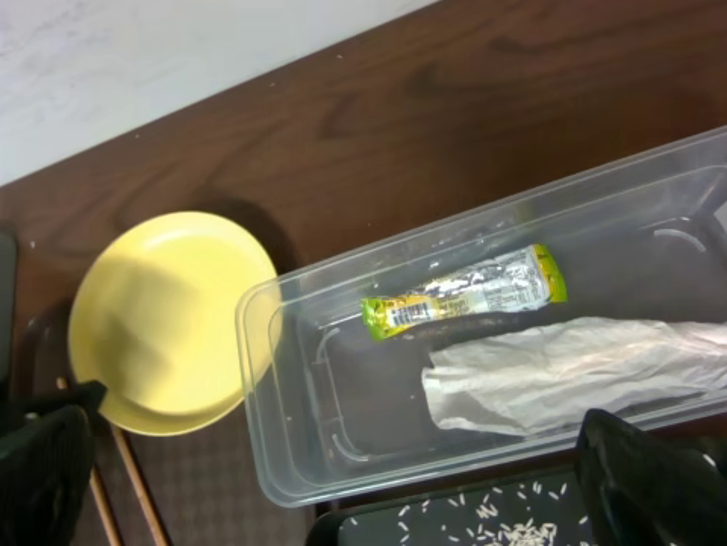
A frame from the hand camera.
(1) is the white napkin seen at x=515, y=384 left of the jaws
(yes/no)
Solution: no
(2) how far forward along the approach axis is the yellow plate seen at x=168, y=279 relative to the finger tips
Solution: 344 mm from the fingertips.
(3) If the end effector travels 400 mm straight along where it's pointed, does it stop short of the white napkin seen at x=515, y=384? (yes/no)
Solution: no
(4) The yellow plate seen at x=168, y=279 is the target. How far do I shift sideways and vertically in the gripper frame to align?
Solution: Go 151 mm left and 128 mm down.
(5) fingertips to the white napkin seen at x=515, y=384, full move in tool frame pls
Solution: It's 121 mm right, 129 mm down and 189 mm forward.
